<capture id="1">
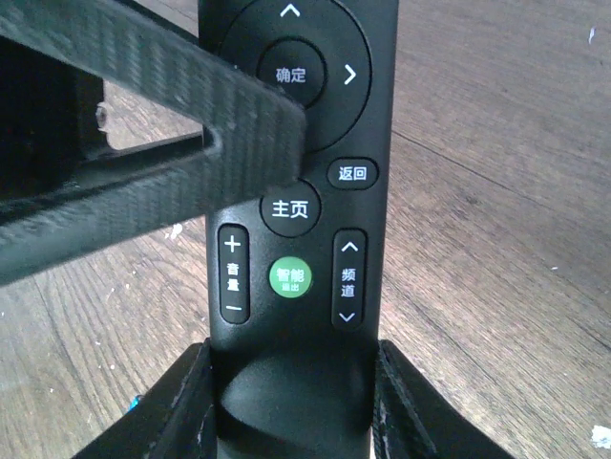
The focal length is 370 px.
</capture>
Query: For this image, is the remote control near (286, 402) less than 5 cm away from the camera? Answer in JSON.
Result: {"result": false}
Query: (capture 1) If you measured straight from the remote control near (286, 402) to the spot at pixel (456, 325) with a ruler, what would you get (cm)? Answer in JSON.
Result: {"result_cm": 13}
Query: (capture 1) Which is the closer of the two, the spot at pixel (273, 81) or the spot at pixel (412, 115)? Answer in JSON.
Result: {"result": "spot at pixel (273, 81)"}
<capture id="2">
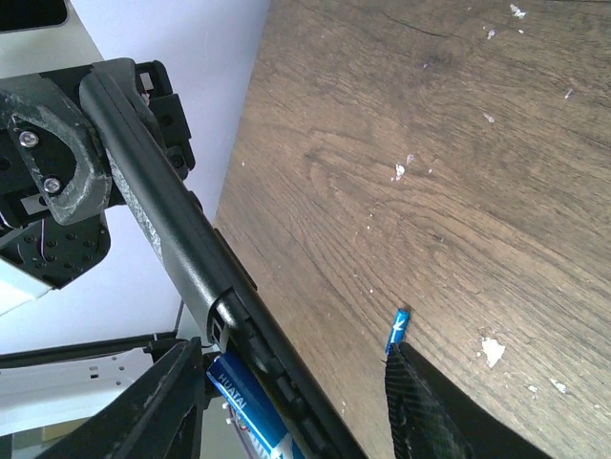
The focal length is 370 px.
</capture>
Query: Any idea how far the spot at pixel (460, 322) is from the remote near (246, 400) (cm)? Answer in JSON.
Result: {"result_cm": 24}
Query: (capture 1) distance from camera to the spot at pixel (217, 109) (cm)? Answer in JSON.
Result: {"result_cm": 6}
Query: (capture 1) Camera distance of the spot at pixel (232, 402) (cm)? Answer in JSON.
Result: {"result_cm": 8}
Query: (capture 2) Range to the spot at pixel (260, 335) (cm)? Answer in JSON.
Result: {"result_cm": 9}
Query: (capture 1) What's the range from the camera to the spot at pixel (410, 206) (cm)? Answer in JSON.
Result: {"result_cm": 21}
